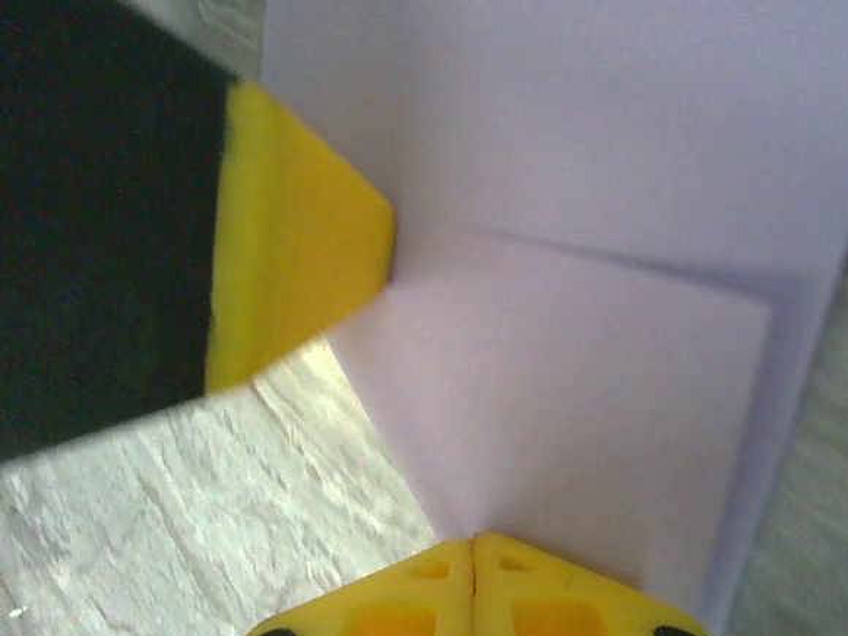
1. What's the horizontal offset of the paper seen at [696, 142] from the tool tip in this view? Answer in millimeters.
27 right
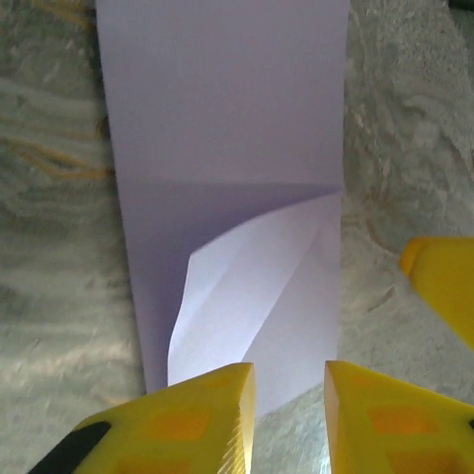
2. What's the horizontal offset of the lilac paper sheet seen at [223, 89] from the tool tip in this view? Answer in millimeters.
22 left
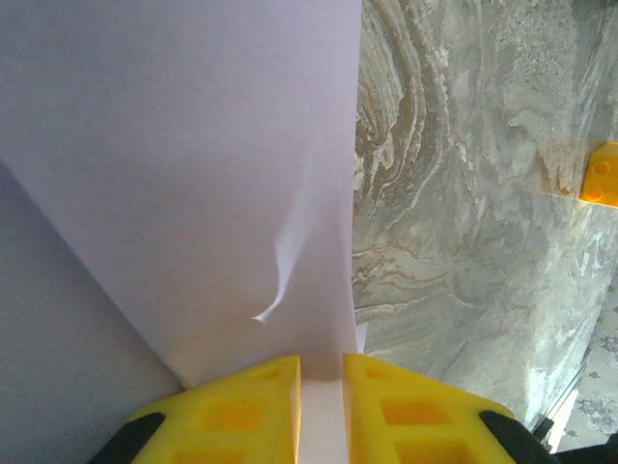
3. What's the horizontal offset of the small yellow studded block seen at [600, 188] from the tool tip in this view? Answer in millimeters.
178 right
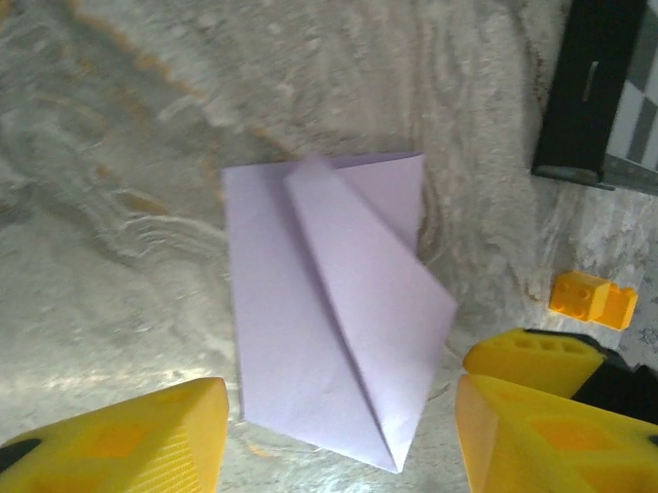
4. What's the horizontal offset of the paper seen at [343, 318] from the tool tip in this view? Answer in millimeters.
2 right
